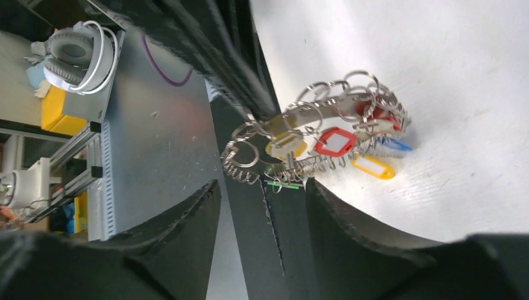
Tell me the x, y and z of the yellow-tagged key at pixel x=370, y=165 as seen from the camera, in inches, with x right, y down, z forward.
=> (4.7, 0.6, 12.1)
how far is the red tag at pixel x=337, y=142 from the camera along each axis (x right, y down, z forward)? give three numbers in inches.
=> (1.8, -0.3, 6.8)
